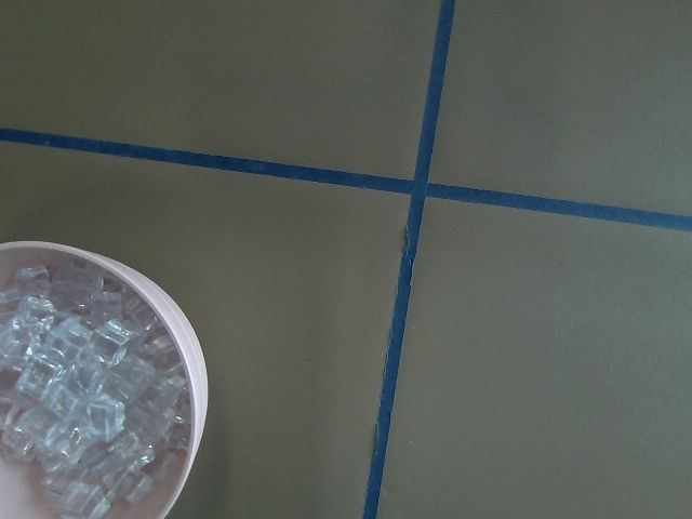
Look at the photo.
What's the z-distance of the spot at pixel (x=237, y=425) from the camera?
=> approx. 38.8 centimetres
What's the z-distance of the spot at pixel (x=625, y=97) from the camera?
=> approx. 35.1 centimetres
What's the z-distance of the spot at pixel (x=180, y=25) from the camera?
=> approx. 37.5 centimetres
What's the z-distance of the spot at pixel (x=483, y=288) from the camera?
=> approx. 36.7 centimetres
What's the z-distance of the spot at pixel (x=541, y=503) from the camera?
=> approx. 37.3 centimetres
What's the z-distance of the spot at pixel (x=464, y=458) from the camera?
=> approx. 37.5 centimetres
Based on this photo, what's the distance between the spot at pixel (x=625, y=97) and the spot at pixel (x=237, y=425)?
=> approx. 37.3 centimetres
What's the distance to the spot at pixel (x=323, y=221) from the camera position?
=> approx. 37.4 centimetres
